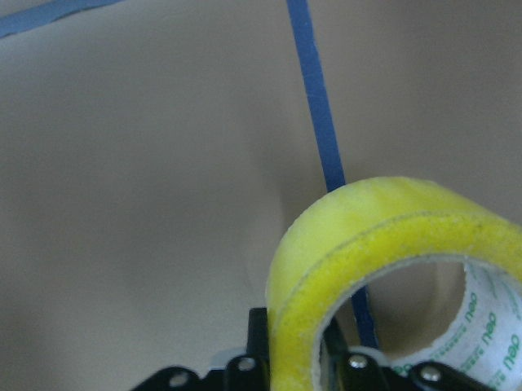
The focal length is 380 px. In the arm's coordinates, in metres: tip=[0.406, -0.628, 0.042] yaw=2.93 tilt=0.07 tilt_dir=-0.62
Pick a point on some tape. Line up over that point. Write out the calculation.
Tape: pixel (378, 226)
Going straight down, the gripper lands at: (290, 331)
Gap right in the image ≈ 0.028 m
Gap up in the image ≈ 0.050 m
Image right, in the arm's axes = (cos(yaw), sin(yaw)) = (cos(2.93), sin(2.93)) = (-0.978, 0.210)
Image up, in the arm's axes = (-sin(yaw), cos(yaw)) = (-0.210, -0.978)
Move = gap right × image right + gap up × image up = 0.028 × (-0.978, 0.210) + 0.050 × (-0.210, -0.978) = (-0.038, -0.043) m
Target = tip + move = (0.406, -0.628) + (-0.038, -0.043) = (0.368, -0.671) m
Distance to move = √((-0.038)² + (-0.043)²) = 0.057 m
Lined up already (within 0.02 m)? 0.057 ≥ 0.02, so no
